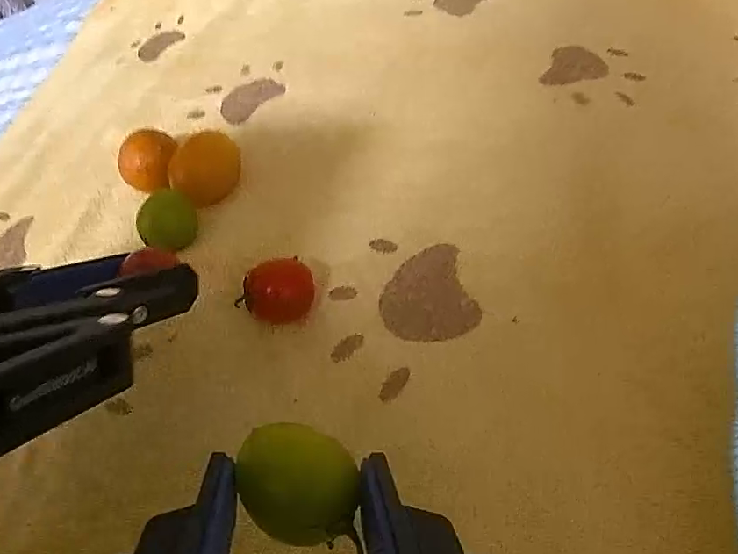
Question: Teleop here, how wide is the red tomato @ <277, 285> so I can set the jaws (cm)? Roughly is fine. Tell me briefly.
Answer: The red tomato @ <277, 285> has a width of 3 cm.

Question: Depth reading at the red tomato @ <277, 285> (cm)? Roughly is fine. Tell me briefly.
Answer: The camera is separated from the red tomato @ <277, 285> by 20 cm.

